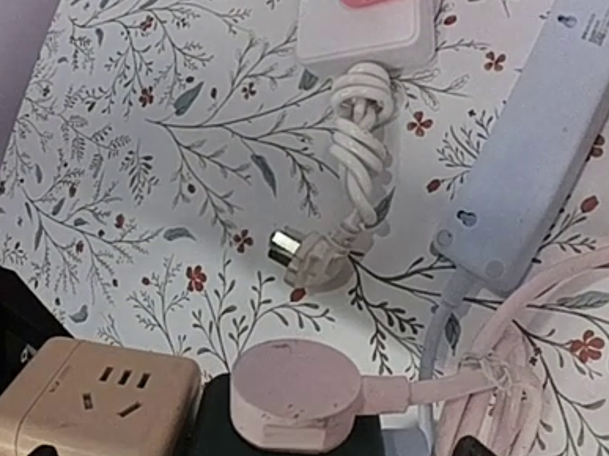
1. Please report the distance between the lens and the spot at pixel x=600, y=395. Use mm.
Around 218 millimeters
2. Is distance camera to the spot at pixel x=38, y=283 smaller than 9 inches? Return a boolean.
False
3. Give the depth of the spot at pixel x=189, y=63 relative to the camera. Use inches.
Around 15.6 inches
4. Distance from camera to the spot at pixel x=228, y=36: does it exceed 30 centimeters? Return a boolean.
True
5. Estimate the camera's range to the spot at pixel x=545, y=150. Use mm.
Around 223 millimeters
